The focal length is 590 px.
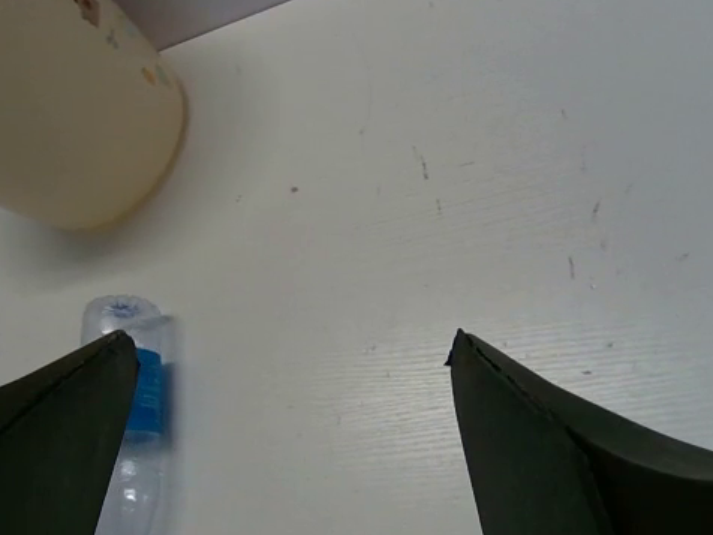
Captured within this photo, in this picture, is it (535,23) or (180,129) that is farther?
(180,129)

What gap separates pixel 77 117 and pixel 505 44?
342 mm

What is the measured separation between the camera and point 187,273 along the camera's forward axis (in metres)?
0.506

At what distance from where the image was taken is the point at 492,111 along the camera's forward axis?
45.3cm

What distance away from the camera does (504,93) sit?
17.93 inches

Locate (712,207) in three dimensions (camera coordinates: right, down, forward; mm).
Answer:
(218, -37, 373)

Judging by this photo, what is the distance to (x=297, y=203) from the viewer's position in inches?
19.27

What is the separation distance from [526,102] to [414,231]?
0.417 feet

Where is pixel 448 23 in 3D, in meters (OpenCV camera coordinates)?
(0.076, -0.204, 0.498)

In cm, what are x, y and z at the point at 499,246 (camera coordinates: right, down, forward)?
(9.8, -1.4, 41.4)

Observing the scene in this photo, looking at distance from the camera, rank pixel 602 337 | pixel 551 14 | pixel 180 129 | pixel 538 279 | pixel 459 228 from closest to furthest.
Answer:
1. pixel 602 337
2. pixel 538 279
3. pixel 459 228
4. pixel 551 14
5. pixel 180 129

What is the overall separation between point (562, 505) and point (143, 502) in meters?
0.418

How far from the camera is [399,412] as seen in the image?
1.303 feet

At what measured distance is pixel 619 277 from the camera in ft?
1.238

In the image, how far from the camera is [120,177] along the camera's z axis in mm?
513

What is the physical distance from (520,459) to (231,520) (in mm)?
365

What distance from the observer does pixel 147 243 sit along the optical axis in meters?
0.537

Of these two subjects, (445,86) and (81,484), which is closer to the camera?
(81,484)

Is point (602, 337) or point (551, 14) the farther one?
point (551, 14)

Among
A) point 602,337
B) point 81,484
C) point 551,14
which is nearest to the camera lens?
point 81,484

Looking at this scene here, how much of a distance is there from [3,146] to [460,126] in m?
0.347

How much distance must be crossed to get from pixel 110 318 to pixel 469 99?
33.1 centimetres

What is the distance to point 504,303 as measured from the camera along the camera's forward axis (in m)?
0.398
